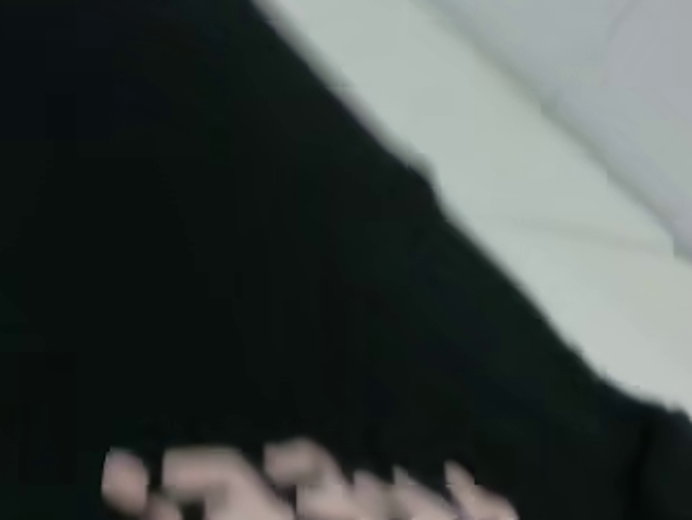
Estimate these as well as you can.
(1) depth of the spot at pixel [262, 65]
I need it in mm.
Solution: 678 millimeters.
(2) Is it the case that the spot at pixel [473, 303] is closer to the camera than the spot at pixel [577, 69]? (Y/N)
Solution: Y
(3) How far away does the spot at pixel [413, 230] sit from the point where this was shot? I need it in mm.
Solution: 617 millimeters.
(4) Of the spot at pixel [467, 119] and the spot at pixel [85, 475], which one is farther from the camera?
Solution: Looks like the spot at pixel [467, 119].
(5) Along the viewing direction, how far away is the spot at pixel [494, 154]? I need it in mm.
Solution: About 849 millimeters from the camera.
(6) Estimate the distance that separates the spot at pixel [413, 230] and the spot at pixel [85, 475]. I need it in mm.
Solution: Just about 321 millimeters.
